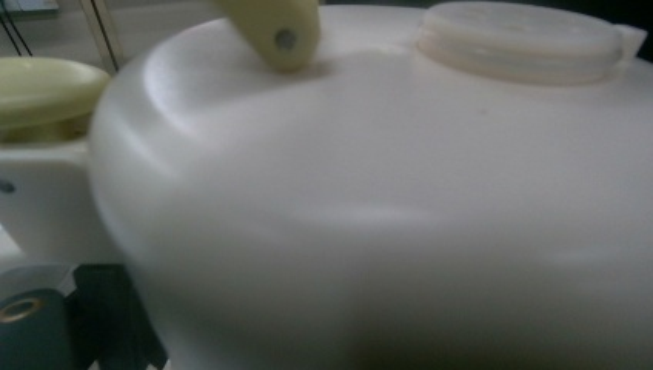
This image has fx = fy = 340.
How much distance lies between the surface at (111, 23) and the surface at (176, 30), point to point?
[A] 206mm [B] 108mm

A

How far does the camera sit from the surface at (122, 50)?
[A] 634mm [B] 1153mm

B

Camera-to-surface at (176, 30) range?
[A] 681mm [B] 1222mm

B

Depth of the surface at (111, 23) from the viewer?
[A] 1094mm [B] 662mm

A

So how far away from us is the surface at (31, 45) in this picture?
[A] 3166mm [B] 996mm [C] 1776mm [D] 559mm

B

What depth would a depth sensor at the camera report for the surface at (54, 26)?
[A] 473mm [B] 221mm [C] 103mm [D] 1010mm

D

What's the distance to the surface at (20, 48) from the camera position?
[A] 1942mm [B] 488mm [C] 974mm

C

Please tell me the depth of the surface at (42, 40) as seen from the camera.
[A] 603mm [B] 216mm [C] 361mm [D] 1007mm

D

